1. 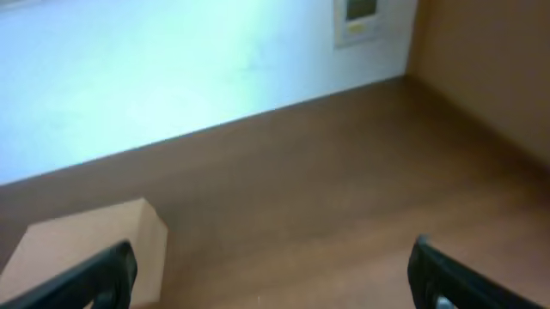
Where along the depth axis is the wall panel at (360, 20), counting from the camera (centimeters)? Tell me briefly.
68.9 cm from the camera.
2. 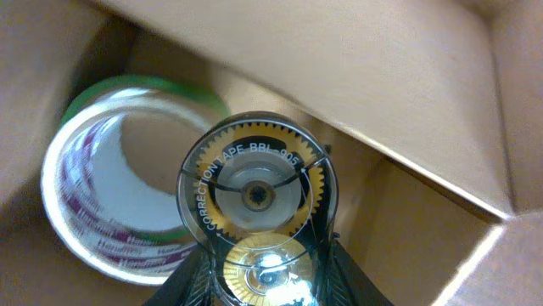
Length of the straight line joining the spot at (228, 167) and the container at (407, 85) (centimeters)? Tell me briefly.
About 8.2 cm apart.
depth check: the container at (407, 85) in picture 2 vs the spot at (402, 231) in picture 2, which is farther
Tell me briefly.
Probably the spot at (402, 231) in picture 2.
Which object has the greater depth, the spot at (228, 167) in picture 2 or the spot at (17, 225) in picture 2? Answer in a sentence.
The spot at (17, 225) in picture 2 sits farther back.
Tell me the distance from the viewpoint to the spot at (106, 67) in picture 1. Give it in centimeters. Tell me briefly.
Roughly 60.7 cm from the viewpoint.
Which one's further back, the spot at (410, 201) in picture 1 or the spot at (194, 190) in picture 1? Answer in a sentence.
My answer is the spot at (194, 190) in picture 1.
